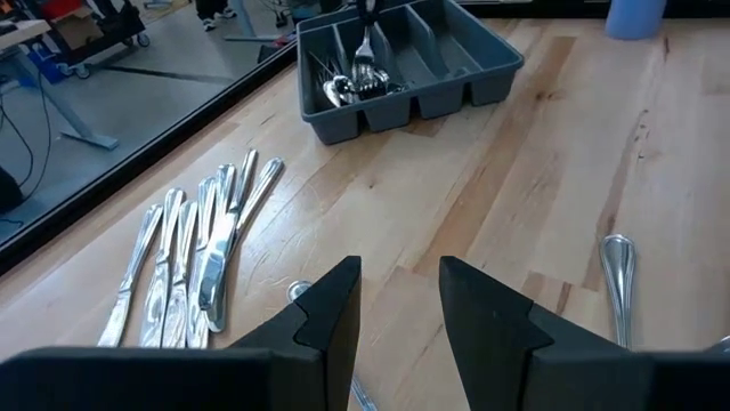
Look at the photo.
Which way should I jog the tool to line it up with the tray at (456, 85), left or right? Compared with the jaws, the tray at (456, 85) is off to the right.
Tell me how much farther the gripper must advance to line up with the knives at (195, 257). The forward distance from the fingertips along the gripper's pointing direction to the knives at (195, 257) is 0.195 m.
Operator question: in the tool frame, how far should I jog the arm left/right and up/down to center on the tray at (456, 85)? The alignment correction needed for the tray at (456, 85) in the tool frame is 0.081 m to the right and 0.046 m up.
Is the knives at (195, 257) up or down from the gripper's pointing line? In the gripper's own frame, the vertical direction toward the knives at (195, 257) is down.
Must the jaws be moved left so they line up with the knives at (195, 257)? yep
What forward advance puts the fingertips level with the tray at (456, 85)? Along where the gripper points, the separation between its tips and the tray at (456, 85) is 0.304 m.
